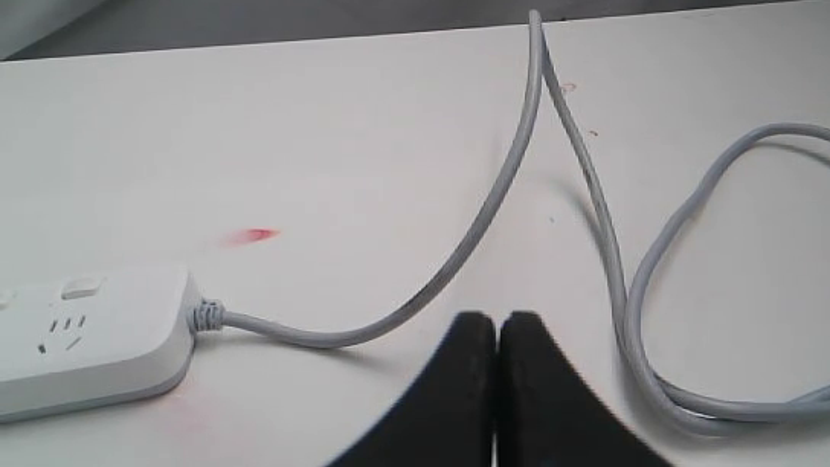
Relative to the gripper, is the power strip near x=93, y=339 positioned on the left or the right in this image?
left
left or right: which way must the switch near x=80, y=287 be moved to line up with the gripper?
right
